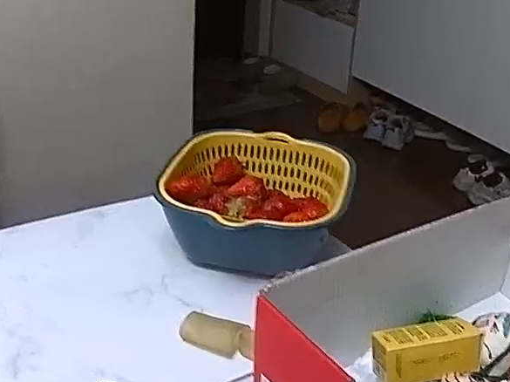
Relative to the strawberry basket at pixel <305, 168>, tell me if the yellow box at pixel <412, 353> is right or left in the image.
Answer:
right
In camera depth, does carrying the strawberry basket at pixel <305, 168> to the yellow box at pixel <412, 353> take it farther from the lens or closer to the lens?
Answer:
closer
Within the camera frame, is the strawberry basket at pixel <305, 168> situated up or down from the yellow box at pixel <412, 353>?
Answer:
up
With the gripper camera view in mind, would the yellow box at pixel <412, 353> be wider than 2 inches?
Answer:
nope
